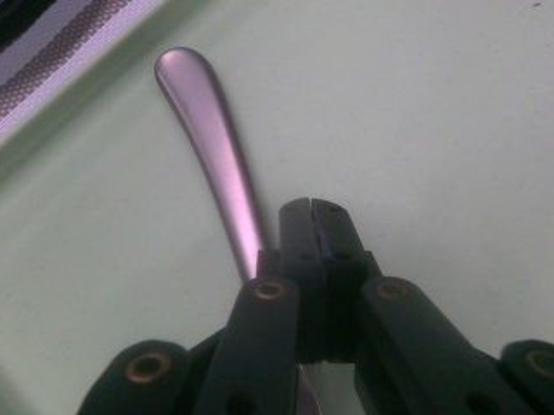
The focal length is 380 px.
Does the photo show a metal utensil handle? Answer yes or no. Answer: Yes.
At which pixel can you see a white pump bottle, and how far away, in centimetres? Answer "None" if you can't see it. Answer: None
